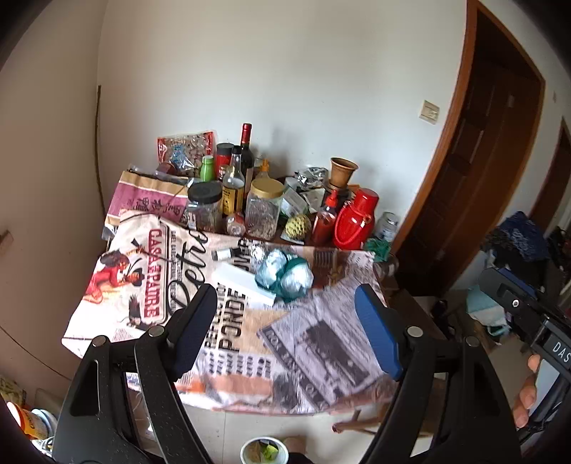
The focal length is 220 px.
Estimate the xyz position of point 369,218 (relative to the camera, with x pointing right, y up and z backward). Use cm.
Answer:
(22.3, 2.9, -55.6)

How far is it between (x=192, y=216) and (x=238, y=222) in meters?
0.131

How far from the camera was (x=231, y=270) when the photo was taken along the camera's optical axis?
1.660 ft

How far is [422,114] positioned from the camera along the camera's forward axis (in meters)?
0.673

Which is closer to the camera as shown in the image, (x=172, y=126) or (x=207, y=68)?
(x=207, y=68)

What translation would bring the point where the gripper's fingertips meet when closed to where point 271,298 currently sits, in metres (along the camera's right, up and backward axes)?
(-0.030, -0.114, -0.330)

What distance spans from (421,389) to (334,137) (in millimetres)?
846

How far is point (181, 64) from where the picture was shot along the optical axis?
559mm

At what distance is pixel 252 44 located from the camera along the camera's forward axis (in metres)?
0.544

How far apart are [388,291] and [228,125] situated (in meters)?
0.996

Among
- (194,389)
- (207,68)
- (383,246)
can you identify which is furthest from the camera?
(383,246)

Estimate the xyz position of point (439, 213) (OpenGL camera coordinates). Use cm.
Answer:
(130.0, 14.0, -152.8)

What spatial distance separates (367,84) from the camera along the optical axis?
0.631m

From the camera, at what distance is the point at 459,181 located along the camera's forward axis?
4.246 feet

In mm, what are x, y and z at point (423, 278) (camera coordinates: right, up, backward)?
(1245, -439, -1680)

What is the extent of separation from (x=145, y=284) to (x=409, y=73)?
3.588 ft

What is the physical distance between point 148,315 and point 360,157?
0.883 m

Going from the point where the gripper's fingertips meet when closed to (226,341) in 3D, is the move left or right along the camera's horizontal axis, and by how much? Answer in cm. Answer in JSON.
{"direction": "left", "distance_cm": 11.6}

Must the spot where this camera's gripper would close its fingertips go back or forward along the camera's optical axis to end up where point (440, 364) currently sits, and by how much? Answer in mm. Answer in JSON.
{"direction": "back", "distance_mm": 78}

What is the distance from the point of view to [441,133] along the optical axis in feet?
2.350

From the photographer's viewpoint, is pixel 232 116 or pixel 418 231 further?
pixel 418 231

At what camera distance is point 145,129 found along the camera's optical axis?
0.696 metres

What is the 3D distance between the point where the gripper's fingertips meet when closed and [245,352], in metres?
0.322

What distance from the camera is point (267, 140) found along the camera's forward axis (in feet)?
2.548

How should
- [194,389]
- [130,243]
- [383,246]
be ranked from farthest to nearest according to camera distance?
1. [383,246]
2. [130,243]
3. [194,389]

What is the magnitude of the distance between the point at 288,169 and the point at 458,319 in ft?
5.348

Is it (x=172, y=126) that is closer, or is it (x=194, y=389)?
(x=194, y=389)
